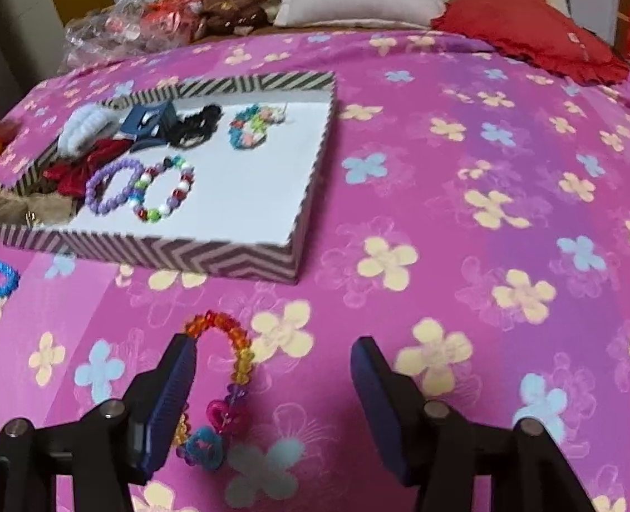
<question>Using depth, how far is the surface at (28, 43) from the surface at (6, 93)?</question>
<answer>It comes to 15.9 in.</answer>
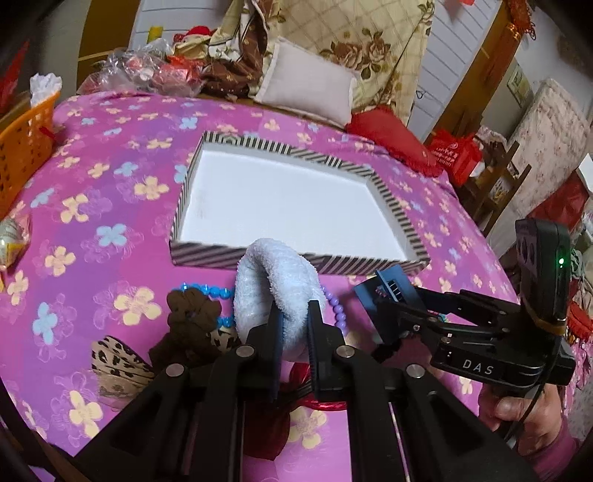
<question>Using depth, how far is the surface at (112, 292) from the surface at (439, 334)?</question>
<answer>It comes to 10.5 in.</answer>
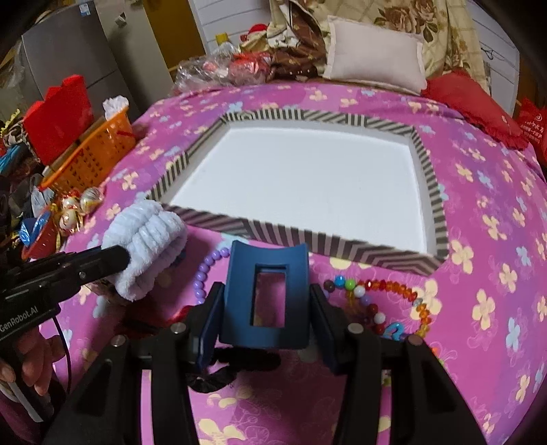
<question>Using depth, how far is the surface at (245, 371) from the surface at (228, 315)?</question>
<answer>It comes to 2.8 in.</answer>
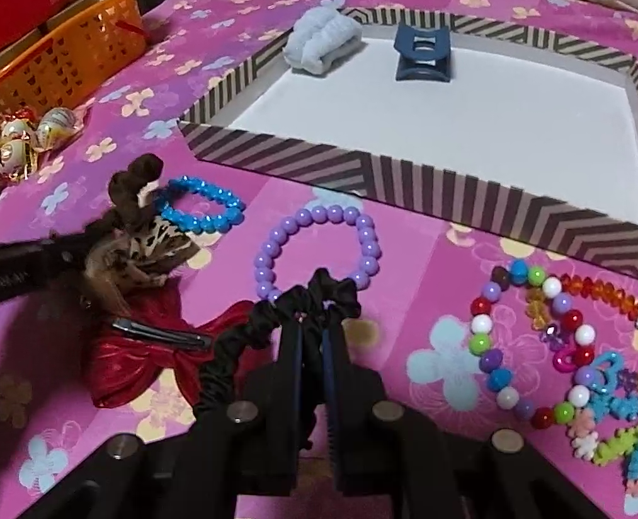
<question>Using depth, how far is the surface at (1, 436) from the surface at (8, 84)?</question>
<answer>It comes to 16.8 in.</answer>
